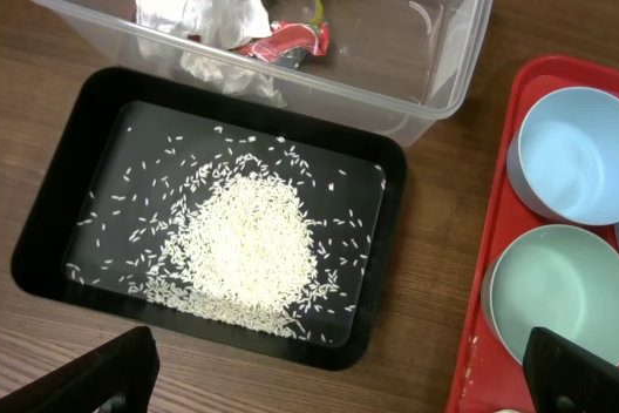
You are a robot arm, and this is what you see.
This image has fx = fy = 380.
1. Which way is the bowl at (558,283) from the fingertips, left or right, and how far? No need to be exact.
Right by 19 centimetres.
2. What's the along-axis gap between the gripper tips and the bowl at (558,283)? No need to be exact.
21 centimetres.
